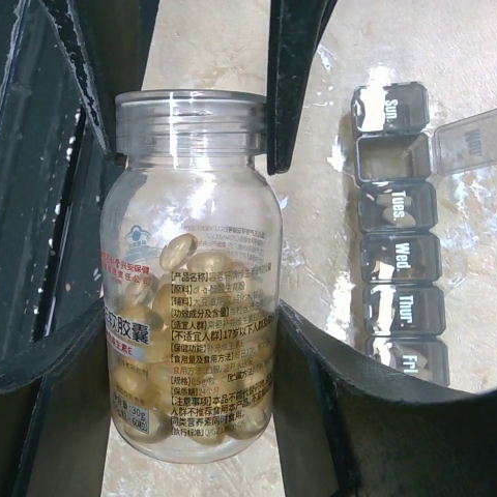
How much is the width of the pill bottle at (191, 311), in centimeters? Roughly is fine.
That'd be about 5 centimeters.
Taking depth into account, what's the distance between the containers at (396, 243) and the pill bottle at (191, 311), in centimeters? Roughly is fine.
I'd say 17 centimeters.
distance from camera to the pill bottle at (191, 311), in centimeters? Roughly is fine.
It's roughly 10 centimeters from the lens.
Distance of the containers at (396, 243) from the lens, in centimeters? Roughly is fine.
I'd estimate 22 centimeters.
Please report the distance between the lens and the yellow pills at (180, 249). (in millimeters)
95 millimeters, roughly.
